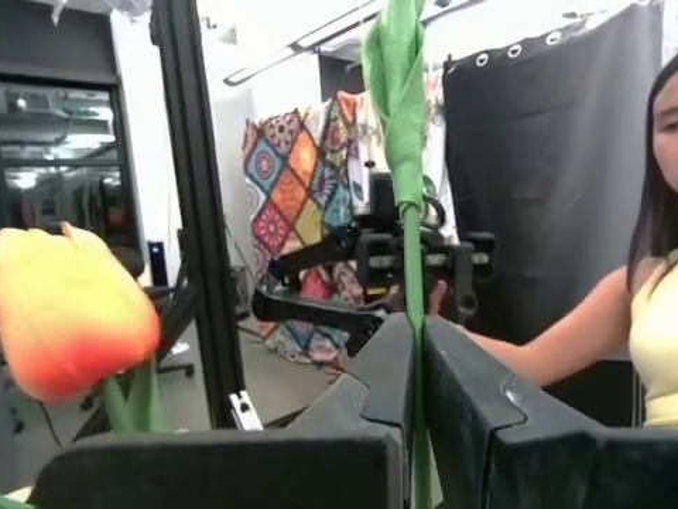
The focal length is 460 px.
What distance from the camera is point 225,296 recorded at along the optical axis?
1.691 ft

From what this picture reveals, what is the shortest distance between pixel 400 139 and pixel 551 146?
6.728 ft

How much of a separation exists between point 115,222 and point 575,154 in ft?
13.53

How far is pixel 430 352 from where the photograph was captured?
8.8cm

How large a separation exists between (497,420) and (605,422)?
219.9cm

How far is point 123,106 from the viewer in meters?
4.57

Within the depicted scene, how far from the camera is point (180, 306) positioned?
1.615ft

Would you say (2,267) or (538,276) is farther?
(538,276)

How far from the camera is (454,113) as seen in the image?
7.458 feet

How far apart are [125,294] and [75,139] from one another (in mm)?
4936

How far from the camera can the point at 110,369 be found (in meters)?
0.13

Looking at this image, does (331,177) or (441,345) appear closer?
(441,345)

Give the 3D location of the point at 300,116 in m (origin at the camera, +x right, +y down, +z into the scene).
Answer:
(-0.262, -0.955, 3.211)

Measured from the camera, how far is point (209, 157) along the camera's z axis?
50.2 centimetres

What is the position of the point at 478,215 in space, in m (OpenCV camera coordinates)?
(0.682, -0.190, 2.193)

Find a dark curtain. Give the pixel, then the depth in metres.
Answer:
[538, 184], 1.948 metres

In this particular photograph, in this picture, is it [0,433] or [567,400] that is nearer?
[0,433]

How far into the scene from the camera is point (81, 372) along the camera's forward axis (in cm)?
11.8
